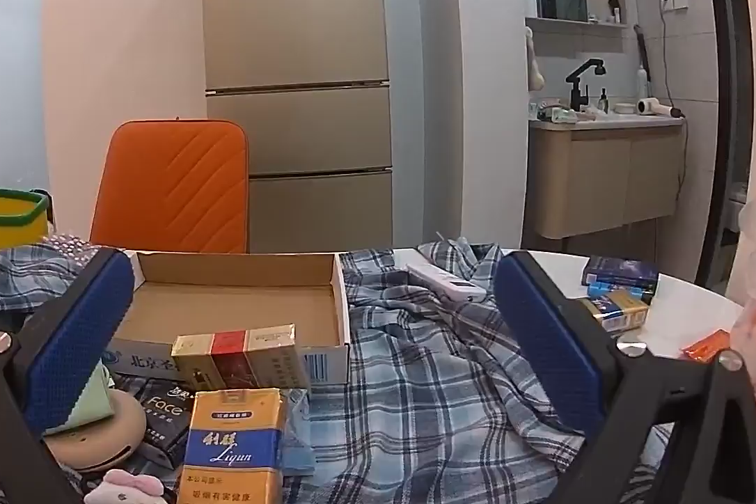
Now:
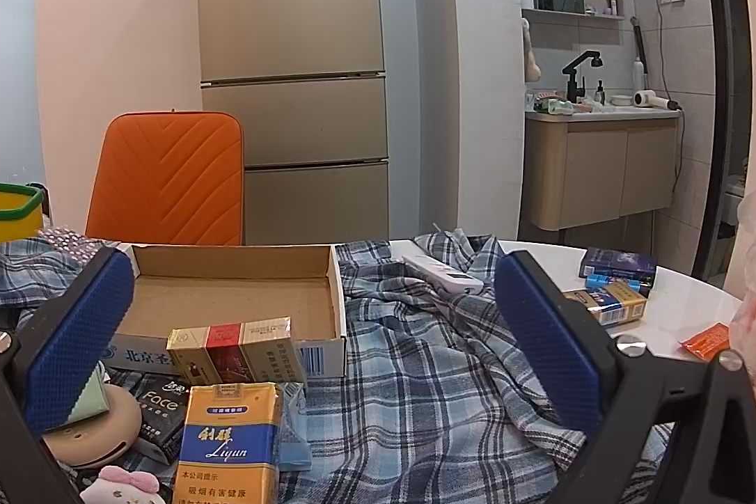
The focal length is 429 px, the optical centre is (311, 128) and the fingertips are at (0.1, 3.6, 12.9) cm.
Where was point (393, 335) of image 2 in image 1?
[397, 342]
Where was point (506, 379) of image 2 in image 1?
[508, 386]
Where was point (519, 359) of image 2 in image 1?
[521, 366]
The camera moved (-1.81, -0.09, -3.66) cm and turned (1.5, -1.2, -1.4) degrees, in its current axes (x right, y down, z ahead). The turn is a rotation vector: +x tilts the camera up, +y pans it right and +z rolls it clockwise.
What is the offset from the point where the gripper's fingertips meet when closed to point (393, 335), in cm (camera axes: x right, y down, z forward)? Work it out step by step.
Same point in image 1: (397, 342)
Lens distortion: noticeable, but triangulation still works here
Corrected for the turn = (397, 342) rotated by (-1.5, 1.2, 1.4) degrees = (402, 359)
Disparity in y = 359 − 335 = 24 px
Pixels from centre = 359 − 128 = 231 px
Depth = (focal length × move down − pixels from centre × move ahead) / disparity = (429 × (-0.09) − 231 × (-3.66)) / 24 = (-38.61 − (-845.46)) / 24 = 806.85 / 24 = 33.6 cm
Right of the camera ≈ 7.1 cm
Down from the camera ≈ 17.9 cm
From the fingertips = (right, down, depth) − fingertips = (7.1, 17.9, 33.6) − (0.1, 3.6, 12.9) = (7.0, 14.3, 20.7) cm
Would the fingertips close on that exact spot? no
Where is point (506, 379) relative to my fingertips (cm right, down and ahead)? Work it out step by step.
Same point in image 1: (508, 386)
Lens distortion: too large to triangulate
Estimated depth ≈ 24.5 cm
Right of the camera ≈ 14.0 cm
Down from the camera ≈ 18.0 cm
From the fingertips = (right, down, depth) − fingertips = (14.0, 18.0, 24.5) − (0.1, 3.6, 12.9) = (13.9, 14.4, 11.6) cm
Would the fingertips close on that exact spot? no
